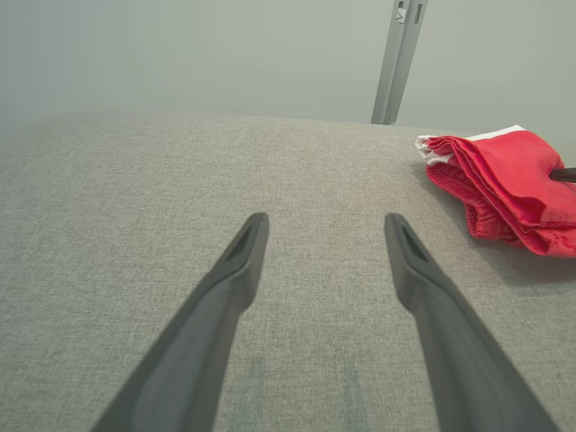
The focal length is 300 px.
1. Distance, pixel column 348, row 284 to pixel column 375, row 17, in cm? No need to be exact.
61cm
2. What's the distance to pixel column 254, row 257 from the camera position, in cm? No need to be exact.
9cm
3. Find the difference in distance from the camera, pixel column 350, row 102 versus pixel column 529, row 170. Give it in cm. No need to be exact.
48cm
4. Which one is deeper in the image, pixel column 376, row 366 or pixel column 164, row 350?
pixel column 376, row 366
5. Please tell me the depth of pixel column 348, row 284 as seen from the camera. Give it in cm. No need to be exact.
19cm
